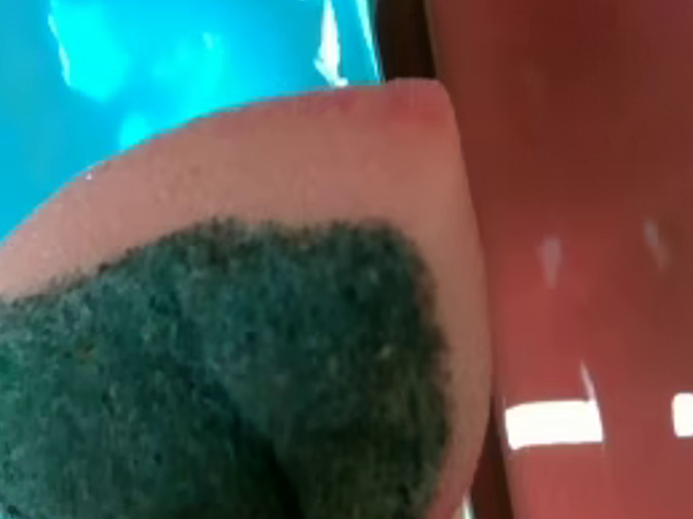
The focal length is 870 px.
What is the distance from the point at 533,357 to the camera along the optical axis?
0.911 ft

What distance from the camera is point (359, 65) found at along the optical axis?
25.0 centimetres

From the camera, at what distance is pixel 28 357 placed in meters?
0.074

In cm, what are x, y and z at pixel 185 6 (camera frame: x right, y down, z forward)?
(-4.8, -7.4, 25.7)

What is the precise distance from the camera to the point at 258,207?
0.078m

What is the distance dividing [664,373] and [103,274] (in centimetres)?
23.4

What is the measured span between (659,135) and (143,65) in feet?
0.501

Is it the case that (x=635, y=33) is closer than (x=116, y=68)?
Yes

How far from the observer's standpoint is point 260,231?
0.075 m

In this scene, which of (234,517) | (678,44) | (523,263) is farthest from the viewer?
(523,263)

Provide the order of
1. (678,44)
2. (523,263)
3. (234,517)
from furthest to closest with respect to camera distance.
(523,263) → (678,44) → (234,517)

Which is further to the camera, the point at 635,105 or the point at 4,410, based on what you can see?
the point at 635,105

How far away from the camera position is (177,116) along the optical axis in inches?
10.69

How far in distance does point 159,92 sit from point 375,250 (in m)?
0.210

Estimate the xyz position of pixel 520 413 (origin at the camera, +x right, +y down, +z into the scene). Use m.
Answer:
(0.057, 0.051, 0.287)

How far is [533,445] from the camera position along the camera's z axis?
0.291 m

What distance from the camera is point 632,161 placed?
0.249m

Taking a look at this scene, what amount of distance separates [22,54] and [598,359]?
20.6 cm

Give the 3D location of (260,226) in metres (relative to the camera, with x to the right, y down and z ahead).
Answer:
(-0.007, -0.003, 0.075)

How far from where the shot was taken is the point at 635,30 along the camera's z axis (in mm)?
235

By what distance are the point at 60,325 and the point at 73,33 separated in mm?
217

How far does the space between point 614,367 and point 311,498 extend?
22.2cm

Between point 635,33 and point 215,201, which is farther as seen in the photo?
point 635,33
